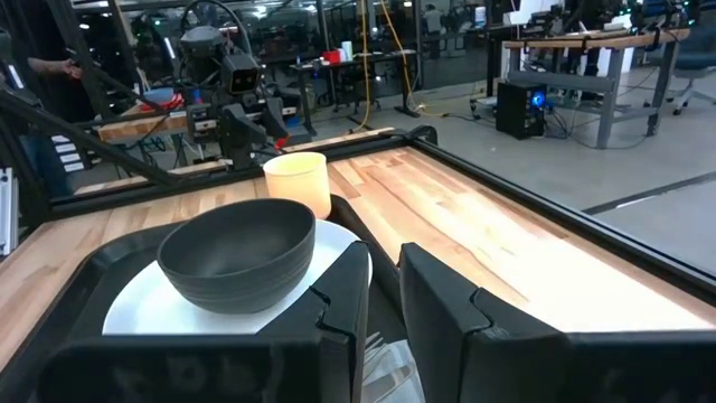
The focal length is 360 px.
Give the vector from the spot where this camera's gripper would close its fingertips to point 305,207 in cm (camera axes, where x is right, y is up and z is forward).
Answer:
(-6.4, 1.1, 28.2)

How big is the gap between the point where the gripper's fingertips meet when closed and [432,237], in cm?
37.2

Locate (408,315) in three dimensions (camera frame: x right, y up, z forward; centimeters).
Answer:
(1.3, -2.9, 9.2)

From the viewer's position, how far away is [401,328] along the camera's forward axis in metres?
0.331

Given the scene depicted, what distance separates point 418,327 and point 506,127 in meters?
4.024

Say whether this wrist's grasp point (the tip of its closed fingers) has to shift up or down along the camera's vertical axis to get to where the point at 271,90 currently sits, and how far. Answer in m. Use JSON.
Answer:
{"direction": "up", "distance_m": 0.198}

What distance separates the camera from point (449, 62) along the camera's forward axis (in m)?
4.938

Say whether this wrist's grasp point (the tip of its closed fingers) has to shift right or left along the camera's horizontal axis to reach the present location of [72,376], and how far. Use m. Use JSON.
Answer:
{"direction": "left", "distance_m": 0.039}

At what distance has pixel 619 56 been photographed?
295.0cm

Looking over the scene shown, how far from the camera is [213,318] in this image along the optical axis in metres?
0.359

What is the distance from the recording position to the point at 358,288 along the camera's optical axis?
76 millimetres

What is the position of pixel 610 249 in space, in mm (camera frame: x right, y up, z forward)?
(287, -55, 409)

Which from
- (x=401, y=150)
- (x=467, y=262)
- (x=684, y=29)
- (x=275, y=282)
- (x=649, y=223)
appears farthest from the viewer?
(x=684, y=29)

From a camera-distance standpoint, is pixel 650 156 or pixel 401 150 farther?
pixel 650 156

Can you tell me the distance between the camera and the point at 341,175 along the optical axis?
71.0 cm

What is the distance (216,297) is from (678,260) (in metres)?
0.441

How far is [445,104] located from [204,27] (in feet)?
15.866

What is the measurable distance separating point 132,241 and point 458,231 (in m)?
0.452

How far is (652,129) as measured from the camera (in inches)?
130.59

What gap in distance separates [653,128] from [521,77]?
1.254m

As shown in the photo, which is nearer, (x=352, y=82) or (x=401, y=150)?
(x=401, y=150)

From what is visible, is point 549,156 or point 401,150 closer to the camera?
point 401,150

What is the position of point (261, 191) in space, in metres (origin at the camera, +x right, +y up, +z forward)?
(-0.176, 0.016, 0.674)

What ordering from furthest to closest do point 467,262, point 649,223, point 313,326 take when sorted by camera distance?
point 649,223 > point 467,262 > point 313,326

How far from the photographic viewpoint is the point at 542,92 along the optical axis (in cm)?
343.1

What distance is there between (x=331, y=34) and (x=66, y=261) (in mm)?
4094

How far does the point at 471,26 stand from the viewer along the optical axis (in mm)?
4677
